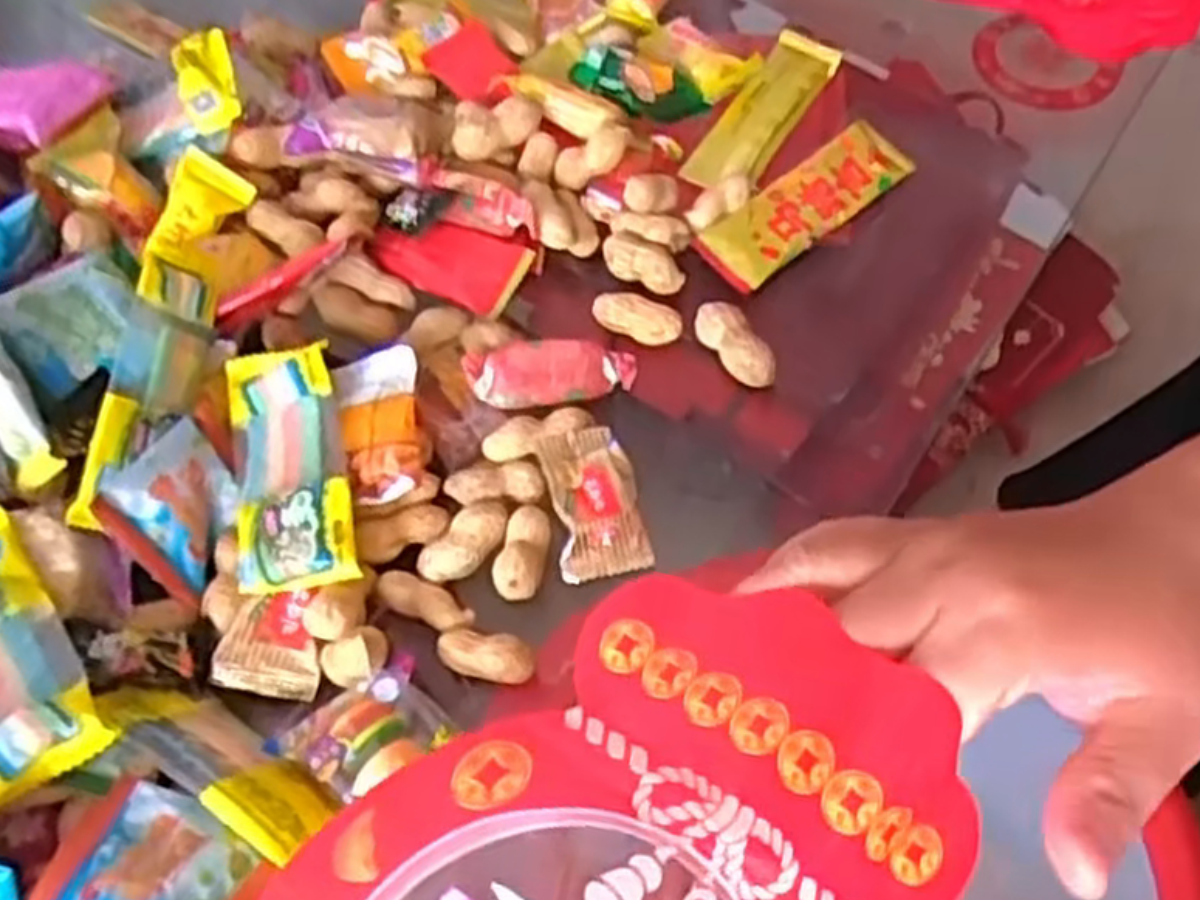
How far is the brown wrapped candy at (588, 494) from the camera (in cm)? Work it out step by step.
Opposite edges: (576, 427), (610, 579)
True size ≈ 5.5 cm
Size in pixels = √((610 − 576)² + (579 − 427)²) = 156 px
Focal length ≈ 1130 px
Distance = focal length × true size / size in pixels = 1130 × 5.5 / 156 = 39.8 cm
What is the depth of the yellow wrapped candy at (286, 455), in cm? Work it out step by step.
Opposite edges: (271, 351), (301, 591)
True size ≈ 8.1 cm
Size in pixels = √((301 − 271)² + (591 − 351)²) = 242 px
Distance = focal length × true size / size in pixels = 1130 × 8.1 / 242 = 37.8 cm
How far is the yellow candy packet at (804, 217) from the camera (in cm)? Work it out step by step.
Opposite edges: (715, 271), (890, 143)
True size ≈ 9.2 cm
Size in pixels = √((890 − 715)² + (271 − 143)²) = 217 px
Distance = focal length × true size / size in pixels = 1130 × 9.2 / 217 = 47.9 cm
